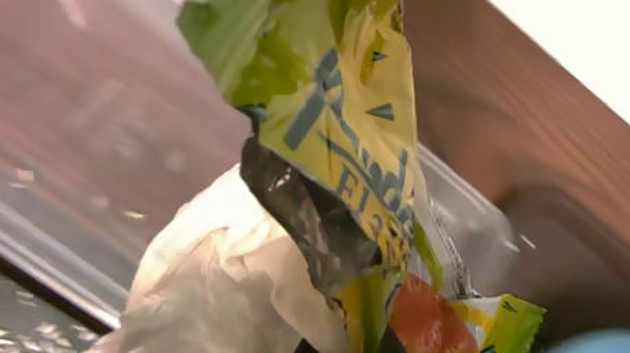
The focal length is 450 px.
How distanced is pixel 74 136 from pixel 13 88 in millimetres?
43

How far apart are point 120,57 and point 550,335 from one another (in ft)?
1.125

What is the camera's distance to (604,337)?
28.5 centimetres

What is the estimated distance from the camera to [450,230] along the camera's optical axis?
303 millimetres

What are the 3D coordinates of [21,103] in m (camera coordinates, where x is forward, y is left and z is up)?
(0.263, 0.166, 0.041)

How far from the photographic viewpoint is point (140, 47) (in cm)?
27.8

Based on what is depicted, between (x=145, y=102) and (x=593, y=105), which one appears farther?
(x=593, y=105)

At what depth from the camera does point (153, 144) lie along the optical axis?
273mm

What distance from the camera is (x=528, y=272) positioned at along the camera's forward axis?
0.311 meters

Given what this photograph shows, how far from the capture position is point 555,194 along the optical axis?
31.9 cm

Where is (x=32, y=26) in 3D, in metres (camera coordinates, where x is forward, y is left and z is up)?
(0.269, 0.164, 0.087)

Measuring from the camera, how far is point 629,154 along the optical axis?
341 mm

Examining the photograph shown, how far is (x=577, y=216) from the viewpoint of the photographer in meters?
0.320

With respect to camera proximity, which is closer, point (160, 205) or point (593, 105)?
point (160, 205)

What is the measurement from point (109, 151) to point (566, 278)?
32.1 cm

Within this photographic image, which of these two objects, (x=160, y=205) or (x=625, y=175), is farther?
(x=625, y=175)

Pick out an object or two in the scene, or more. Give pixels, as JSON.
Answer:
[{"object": "yellow-green wrapper", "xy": [334, 107]}, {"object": "crumpled tissue", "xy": [224, 300]}]

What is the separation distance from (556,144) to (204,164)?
25.7 cm
